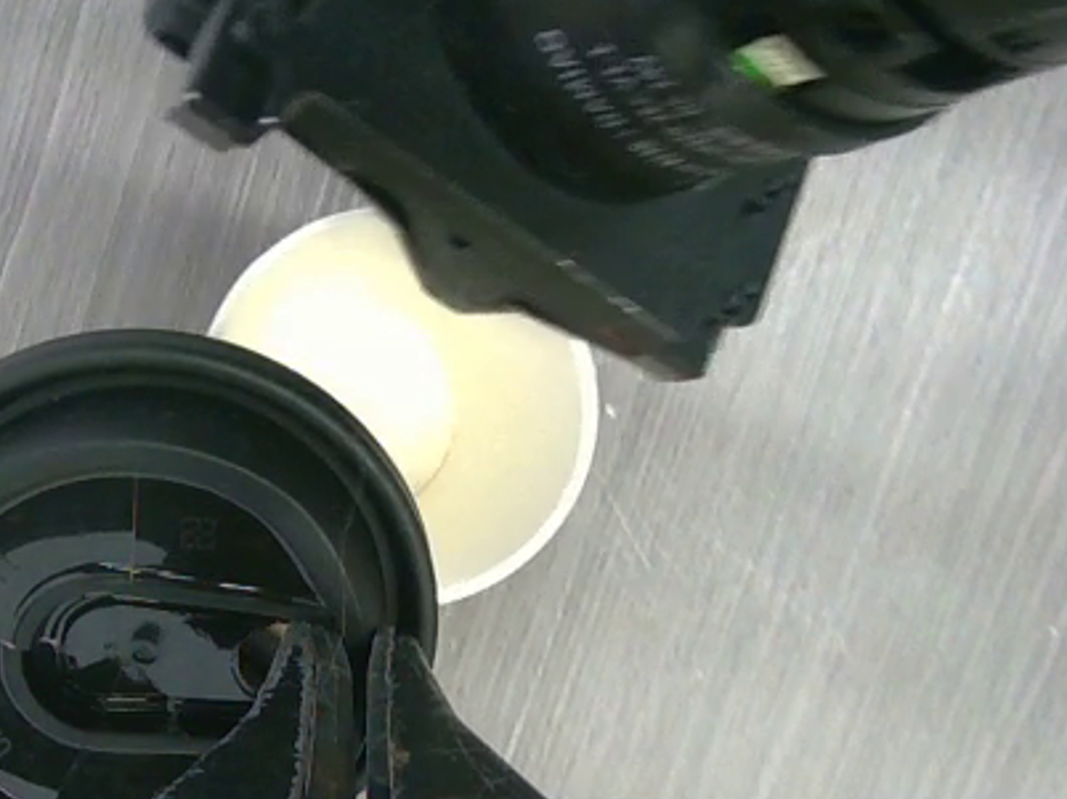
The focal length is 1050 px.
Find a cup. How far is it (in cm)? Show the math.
Location: (457, 364)
Opposite edges: (303, 230), (558, 525)
Size in the image = sqrt((558 - 303)^2 + (525 - 230)^2) = 390 px
Real size: about 9.3 cm
Distance = focal length * real size / size in the image = 1050 * 9.3 / 390 = 25.0 cm
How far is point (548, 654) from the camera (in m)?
0.350
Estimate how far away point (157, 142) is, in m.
0.351
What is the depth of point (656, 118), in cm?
11.8
